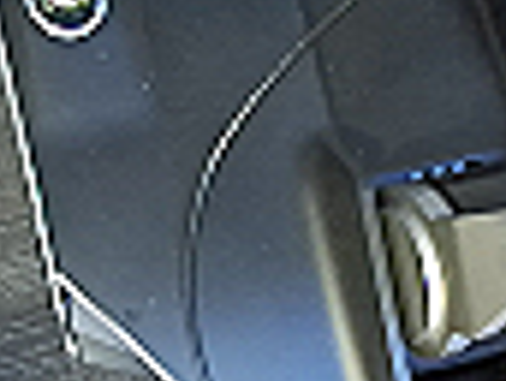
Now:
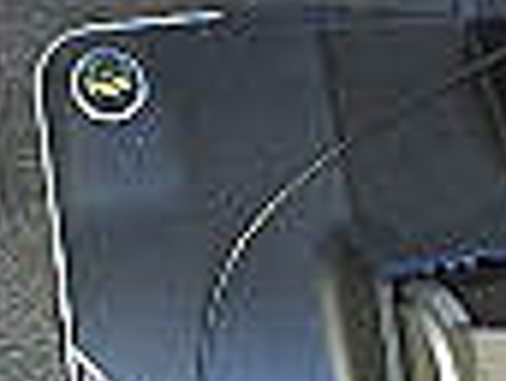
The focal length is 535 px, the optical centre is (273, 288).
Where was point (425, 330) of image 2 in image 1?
[408, 227]
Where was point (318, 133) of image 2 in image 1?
[290, 38]
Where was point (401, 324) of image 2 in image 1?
[386, 228]
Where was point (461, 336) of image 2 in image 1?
[443, 227]
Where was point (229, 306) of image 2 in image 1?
[210, 219]
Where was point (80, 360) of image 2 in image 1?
[63, 283]
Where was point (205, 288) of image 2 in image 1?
[183, 205]
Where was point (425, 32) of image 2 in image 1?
out of view
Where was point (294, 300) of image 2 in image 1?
[276, 213]
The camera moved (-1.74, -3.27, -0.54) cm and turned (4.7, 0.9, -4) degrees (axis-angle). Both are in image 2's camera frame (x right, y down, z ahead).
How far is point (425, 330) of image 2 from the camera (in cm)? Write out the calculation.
In image 1: (408, 227)
Lens distortion: small
Corrected for the turn = (408, 227) rotated by (-4.7, -0.9, 4) degrees = (401, 280)
Shift in y = 280 − 330 = -50 px
Pixels from centre = 280 − 288 = -8 px
Depth = (focal length × move down − pixels from centre × move ahead) / shift = (535 × (-3.27) − (-8) × (-0.54)) / (-50) = (-1749.45 − 4.32) / (-50) = -1753.77 / (-50) = 35.1 cm
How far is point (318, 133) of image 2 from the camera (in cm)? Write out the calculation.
In image 1: (290, 38)
Lens distortion: small
Corrected for the turn = (290, 38) rotated by (-4.7, -0.9, 4) degrees = (296, 91)
Shift in y = 91 − 133 = -42 px
Pixels from centre = 91 − 288 = -197 px
Depth = (focal length × move down − pixels from centre × move ahead) / shift = (535 × (-3.27) − (-197) × (-0.54)) / (-42) = (-1749.45 − 106.38) / (-42) = -1855.83 / (-42) = 44.2 cm
